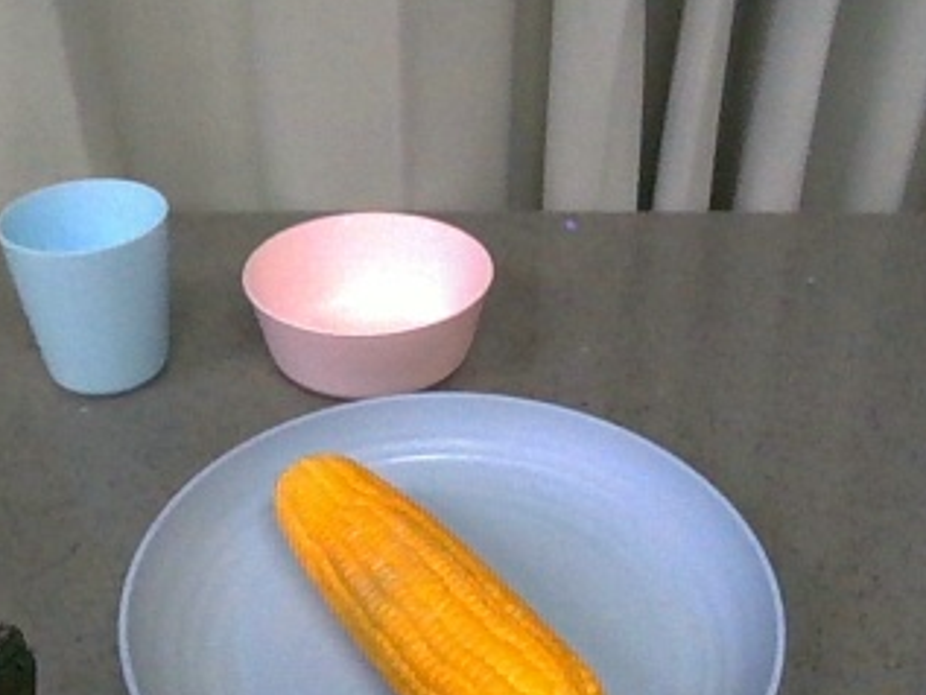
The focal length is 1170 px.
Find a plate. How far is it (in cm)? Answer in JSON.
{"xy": [679, 559], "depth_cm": 43.9}
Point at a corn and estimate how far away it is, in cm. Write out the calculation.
Position in the image: (442, 620)
Endpoints: (379, 675), (487, 568)
Size in the image = √((487 − 379)² + (675 − 568)²) = 152 px
Real size ≈ 4.9 cm
Depth = focal length × real size / size in the image = 1170 × 4.9 / 152 = 37.7 cm
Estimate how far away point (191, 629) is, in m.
0.41
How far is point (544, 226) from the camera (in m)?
0.72
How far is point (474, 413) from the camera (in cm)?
50.2
